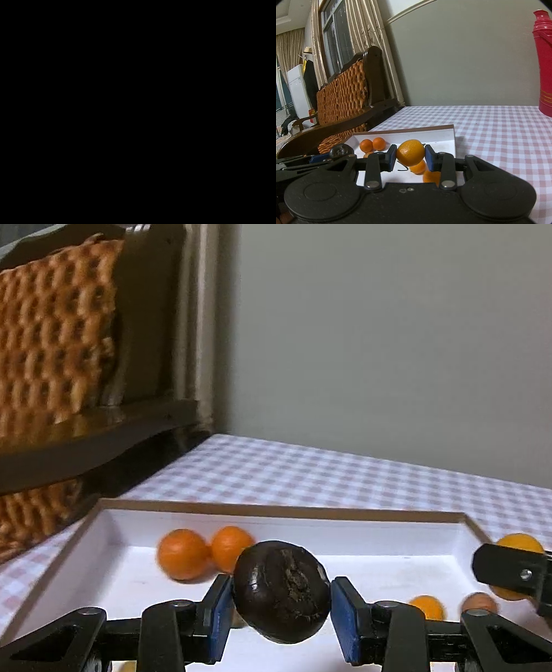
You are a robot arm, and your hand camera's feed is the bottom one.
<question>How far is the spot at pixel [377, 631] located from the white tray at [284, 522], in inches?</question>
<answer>About 9.3 in apart.</answer>
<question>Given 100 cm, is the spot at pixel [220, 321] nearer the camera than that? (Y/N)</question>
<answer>Y</answer>
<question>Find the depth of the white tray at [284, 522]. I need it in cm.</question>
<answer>33.0 cm.</answer>
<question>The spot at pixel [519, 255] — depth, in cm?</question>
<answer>Around 50.3 cm.</answer>
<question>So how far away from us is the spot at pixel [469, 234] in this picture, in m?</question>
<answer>It's roughly 0.525 m from the lens.</answer>
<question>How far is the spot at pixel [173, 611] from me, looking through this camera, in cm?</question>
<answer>I'd say 9.5 cm.</answer>
